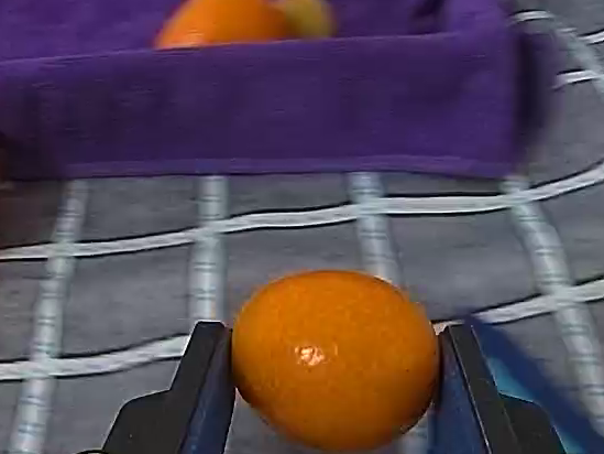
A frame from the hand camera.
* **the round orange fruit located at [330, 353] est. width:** 3.4 centimeters
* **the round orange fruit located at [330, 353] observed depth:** 10.1 centimeters
